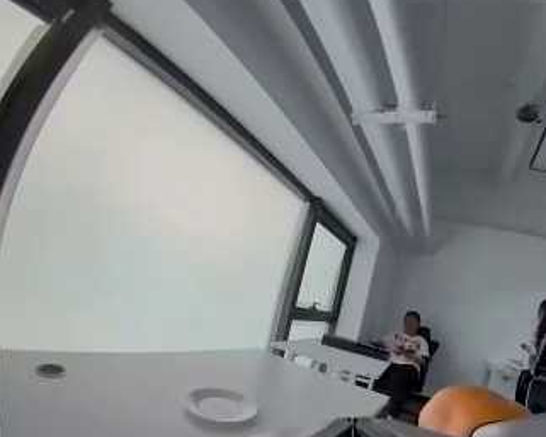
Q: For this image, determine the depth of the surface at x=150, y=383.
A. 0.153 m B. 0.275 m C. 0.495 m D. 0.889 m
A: C.
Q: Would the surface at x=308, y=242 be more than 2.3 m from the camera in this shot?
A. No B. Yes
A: A.
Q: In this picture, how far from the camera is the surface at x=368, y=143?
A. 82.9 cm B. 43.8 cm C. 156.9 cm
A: C.
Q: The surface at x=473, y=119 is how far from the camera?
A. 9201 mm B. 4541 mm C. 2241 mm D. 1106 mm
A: C.
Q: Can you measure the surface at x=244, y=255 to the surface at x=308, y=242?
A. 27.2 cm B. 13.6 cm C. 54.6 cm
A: C.
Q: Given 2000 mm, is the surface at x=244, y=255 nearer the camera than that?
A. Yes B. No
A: A.
